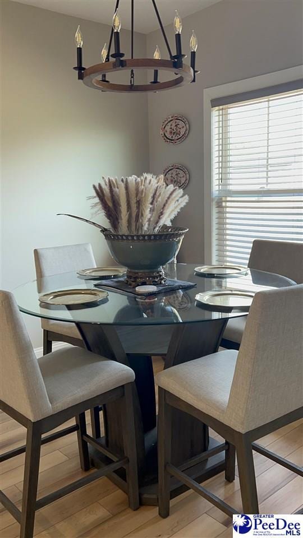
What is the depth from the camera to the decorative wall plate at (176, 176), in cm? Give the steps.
Opposite edges: (163, 176), (189, 176)
Actual size parallel to the image plane ≈ 22.5 cm
Size in the image = 189 - 163 = 26 px
Focal length ≈ 450 px
Distance from the camera = focal length · actual size / size in the image = 450 · 22.5 / 26 = 389.4 cm
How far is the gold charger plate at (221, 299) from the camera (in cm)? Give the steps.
Opposite edges: (195, 300), (252, 300)
Actual size parallel to the image plane ≈ 24.1 cm
Size in the image = 252 - 195 = 57 px
Distance from the camera = focal length · actual size / size in the image = 450 · 24.1 / 57 = 190.3 cm
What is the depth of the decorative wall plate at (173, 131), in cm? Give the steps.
Opposite edges: (175, 114), (174, 144)
Actual size parallel to the image plane ≈ 25.1 cm
Size in the image = √((175 - 174)² + (144 - 114)²) = 30 px
Distance from the camera = focal length · actual size / size in the image = 450 · 25.1 / 30 = 376.5 cm
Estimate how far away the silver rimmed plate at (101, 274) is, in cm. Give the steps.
Opposite edges: (77, 274), (125, 271)
Actual size parallel to the image plane ≈ 27.4 cm
Size in the image = √((125 - 77)² + (274 - 271)²) = 48 px
Distance from the camera = focal length · actual size / size in the image = 450 · 27.4 / 48 = 256.9 cm
